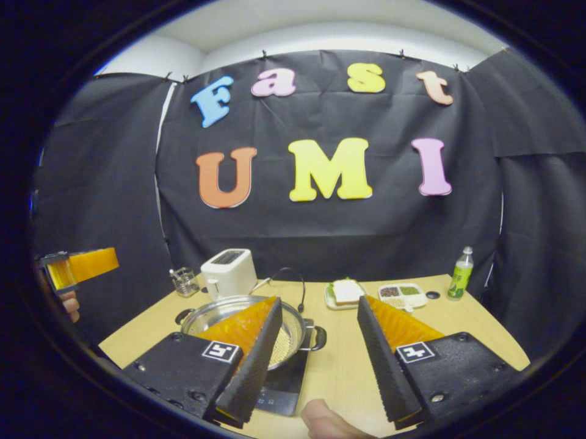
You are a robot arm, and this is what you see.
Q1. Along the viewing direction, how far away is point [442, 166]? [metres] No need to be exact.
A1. approx. 0.67 metres

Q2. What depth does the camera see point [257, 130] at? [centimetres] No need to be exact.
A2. approx. 84 centimetres

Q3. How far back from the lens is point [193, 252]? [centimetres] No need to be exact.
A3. approx. 92 centimetres

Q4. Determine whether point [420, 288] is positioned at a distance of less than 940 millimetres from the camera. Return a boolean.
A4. true

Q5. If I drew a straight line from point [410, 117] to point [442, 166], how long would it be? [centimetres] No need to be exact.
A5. approx. 31 centimetres

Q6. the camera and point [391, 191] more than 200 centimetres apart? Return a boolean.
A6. false

